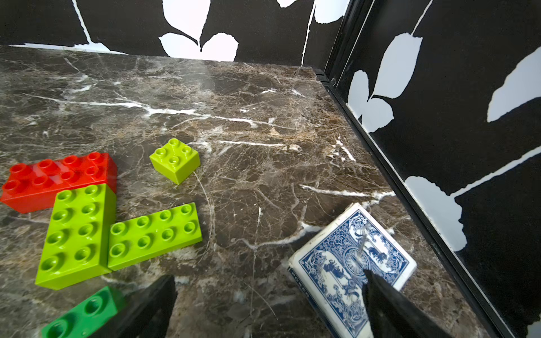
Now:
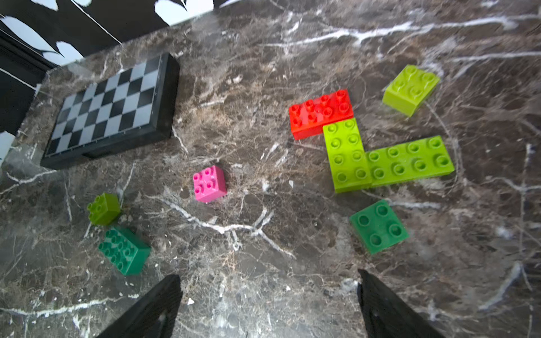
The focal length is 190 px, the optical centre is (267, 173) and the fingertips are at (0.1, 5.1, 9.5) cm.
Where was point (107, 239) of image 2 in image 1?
out of view
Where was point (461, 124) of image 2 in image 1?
[218, 192]
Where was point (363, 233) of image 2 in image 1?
out of view
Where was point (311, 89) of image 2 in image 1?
[78, 151]
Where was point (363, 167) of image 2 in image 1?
[93, 244]
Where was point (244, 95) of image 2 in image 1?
out of view
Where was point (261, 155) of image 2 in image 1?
out of view
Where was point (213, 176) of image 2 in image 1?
out of view
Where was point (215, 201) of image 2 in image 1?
out of view
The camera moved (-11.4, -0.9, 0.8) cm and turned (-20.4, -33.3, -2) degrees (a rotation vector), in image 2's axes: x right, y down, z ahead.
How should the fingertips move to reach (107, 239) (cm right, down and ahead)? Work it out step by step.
Match in image 1: out of view, so can't triangulate
Depth ≈ 25.3 cm
Right of the camera ≈ -21.5 cm
Down from the camera ≈ 8.2 cm
Offset = (right, down, depth) - fingertips = (-21.5, 8.2, 25.3) - (0.1, 5.1, 9.5) = (-21.6, 3.1, 15.8) cm
Would closing now pinch that exact spot? no
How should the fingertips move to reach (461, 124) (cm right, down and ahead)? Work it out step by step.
Match in image 1: (218, 192)
Lens distortion: small
Corrected for the turn = (218, 192) rotated by (20.4, 33.3, 2) degrees = (334, 121)
Disparity in x = 334 - 461 = -127 px
Pixels from centre = 334 - 267 = 67 px
Depth = (focal length * move right - pixels from centre * move ahead) / disparity = (190 * (-11.4) - 67 * 0.8) / (-127) = (-2166 - 53.6) / (-127) = -2219.6 / (-127) = 17.5 cm
Right of the camera ≈ 17.9 cm
Down from the camera ≈ -4.3 cm
Offset = (right, down, depth) - fingertips = (17.9, -4.3, 17.5) - (0.1, 5.1, 9.5) = (17.8, -9.4, 8.0) cm
Would closing now pinch that exact spot? no
